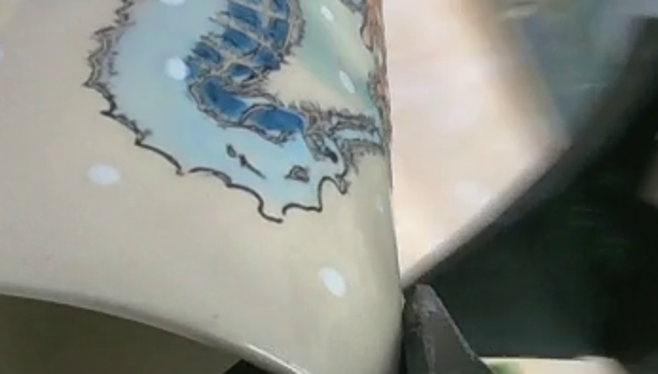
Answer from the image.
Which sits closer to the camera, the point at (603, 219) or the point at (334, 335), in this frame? The point at (334, 335).
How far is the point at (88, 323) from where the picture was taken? 15.7 centimeters.
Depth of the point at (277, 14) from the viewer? 12.8 centimeters.
